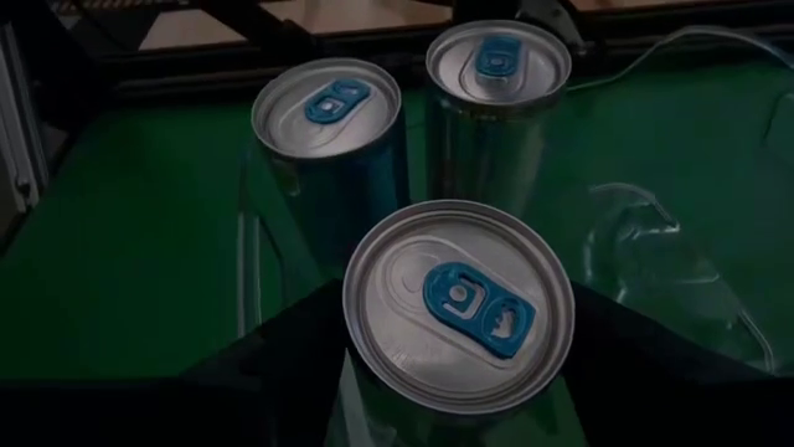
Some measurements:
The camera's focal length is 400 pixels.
The side-to-side move that centers the gripper on the silver-blue soda can at (459,304) is 2 mm to the right.
From the viewpoint of this photo, the silver-blue soda can at (459,304) is 84 mm away.
